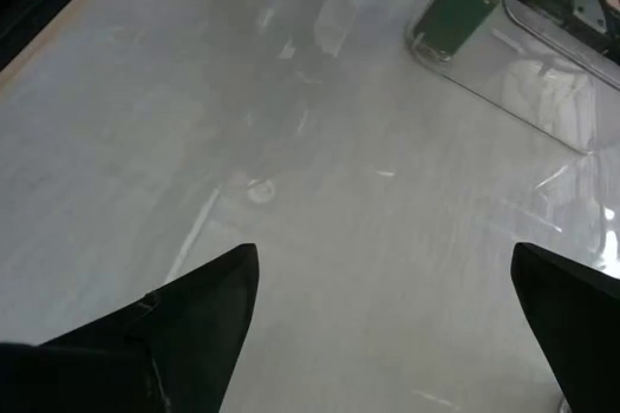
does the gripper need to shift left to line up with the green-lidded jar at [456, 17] no
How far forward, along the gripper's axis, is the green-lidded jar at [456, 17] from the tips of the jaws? Still 9.4 in.
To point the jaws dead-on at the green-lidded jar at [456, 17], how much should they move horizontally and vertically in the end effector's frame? Move 2.6 in to the right and 3.3 in up.
